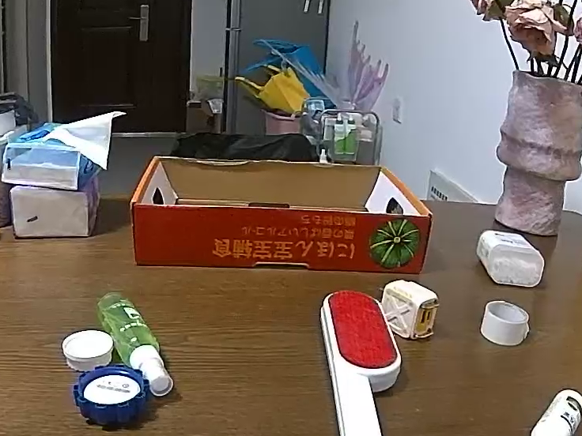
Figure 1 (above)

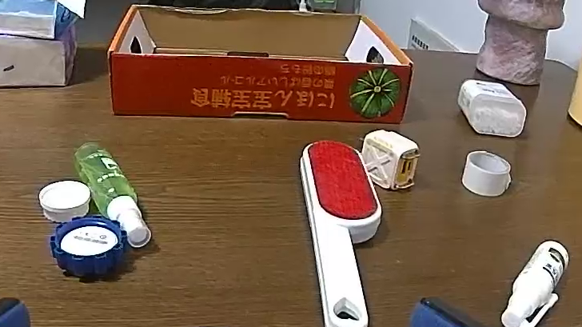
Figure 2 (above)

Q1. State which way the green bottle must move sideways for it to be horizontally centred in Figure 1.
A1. Right.

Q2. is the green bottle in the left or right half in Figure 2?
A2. Left.

